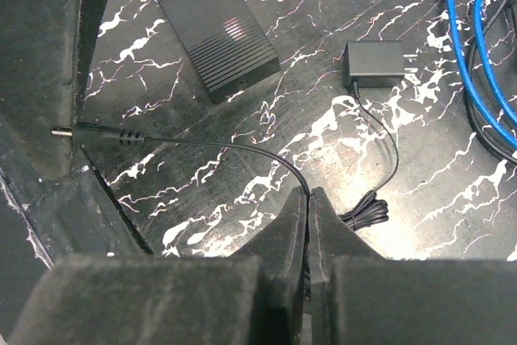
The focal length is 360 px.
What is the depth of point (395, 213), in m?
0.312
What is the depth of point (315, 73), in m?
0.333
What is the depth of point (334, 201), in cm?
31.1
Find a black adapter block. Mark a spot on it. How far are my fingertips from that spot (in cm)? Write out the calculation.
Where the fingertips would meet: at (293, 190), depth ≈ 14.9 cm
Black adapter block: at (375, 68), depth ≈ 30.8 cm
Ahead = object depth − fingertip depth = 30.8 − 14.9 = 15.9 cm
Right of the fingertips ≈ 6.1 cm
Down from the fingertips ≈ -8.5 cm
Total distance = √(ahead² + right² + down²) = √(15.9² + 6.1² + (-8.5)²) = 19.0 cm
